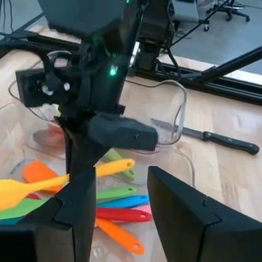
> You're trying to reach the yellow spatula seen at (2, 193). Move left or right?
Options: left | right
left
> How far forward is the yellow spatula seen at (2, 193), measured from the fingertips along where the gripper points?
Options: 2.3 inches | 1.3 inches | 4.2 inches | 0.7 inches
4.2 inches
